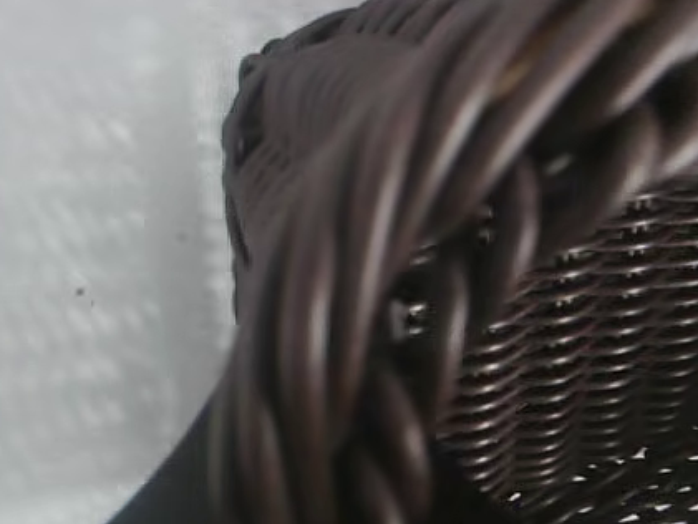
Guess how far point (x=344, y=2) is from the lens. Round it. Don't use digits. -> Seventeen centimetres.
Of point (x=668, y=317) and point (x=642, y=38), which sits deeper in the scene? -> Point (x=668, y=317).
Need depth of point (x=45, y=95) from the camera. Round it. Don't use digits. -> Fifteen centimetres.
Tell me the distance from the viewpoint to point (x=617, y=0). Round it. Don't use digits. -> Six centimetres.
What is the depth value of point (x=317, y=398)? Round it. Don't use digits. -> Six centimetres.
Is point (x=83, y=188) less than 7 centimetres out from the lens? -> Nope.
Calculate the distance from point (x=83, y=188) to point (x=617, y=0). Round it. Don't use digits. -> Twelve centimetres.
